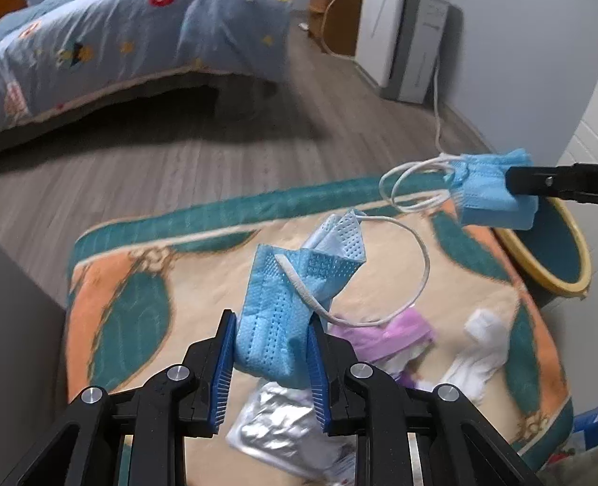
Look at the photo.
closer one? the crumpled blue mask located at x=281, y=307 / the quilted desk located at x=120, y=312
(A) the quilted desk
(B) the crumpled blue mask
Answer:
B
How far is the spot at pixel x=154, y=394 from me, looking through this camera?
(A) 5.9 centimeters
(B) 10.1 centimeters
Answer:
A
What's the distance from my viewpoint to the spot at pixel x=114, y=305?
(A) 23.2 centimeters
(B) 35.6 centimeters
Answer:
A
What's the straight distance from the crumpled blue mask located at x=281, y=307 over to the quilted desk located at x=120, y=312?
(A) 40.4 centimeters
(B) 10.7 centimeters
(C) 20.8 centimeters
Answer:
C
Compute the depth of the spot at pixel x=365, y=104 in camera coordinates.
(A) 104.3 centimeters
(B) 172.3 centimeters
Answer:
A
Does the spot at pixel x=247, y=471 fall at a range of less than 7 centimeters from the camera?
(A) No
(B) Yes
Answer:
A
